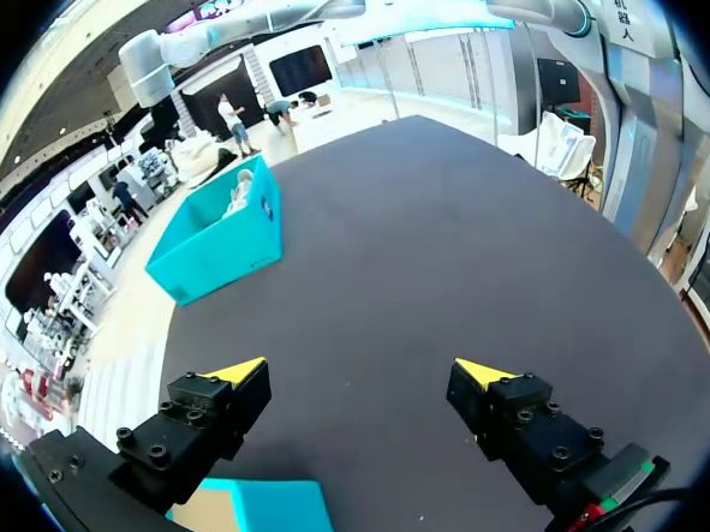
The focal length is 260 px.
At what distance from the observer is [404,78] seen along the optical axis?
13.984 ft

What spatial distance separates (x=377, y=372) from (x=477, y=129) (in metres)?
3.35

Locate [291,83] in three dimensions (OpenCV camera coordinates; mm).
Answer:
(-1891, -5316, 5852)

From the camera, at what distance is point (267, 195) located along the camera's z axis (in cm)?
58.1

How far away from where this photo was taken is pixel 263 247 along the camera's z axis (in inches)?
18.91

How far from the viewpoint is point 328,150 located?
902 millimetres

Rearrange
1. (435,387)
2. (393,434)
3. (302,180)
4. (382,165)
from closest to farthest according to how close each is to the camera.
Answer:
(393,434)
(435,387)
(382,165)
(302,180)

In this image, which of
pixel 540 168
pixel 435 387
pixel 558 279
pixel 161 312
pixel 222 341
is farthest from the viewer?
pixel 161 312

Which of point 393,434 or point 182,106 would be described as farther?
point 182,106

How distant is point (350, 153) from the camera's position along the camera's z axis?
81.4 cm

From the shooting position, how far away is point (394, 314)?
1.141 ft

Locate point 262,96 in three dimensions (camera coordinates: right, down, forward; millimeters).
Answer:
(-2701, -4880, 5801)

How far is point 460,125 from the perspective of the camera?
2.80 m

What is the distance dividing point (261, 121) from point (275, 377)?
312.90 inches

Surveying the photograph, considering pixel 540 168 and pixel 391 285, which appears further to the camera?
pixel 540 168

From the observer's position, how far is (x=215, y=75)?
472.3 centimetres

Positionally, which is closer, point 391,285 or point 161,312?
point 391,285

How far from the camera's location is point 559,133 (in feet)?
3.30

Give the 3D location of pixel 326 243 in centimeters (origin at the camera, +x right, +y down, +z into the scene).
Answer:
(-5.7, -4.5, 50.2)

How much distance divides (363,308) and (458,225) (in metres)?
0.23

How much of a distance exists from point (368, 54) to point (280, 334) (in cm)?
695.7

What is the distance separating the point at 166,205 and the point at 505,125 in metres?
6.91

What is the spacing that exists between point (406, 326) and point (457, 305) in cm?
7.5
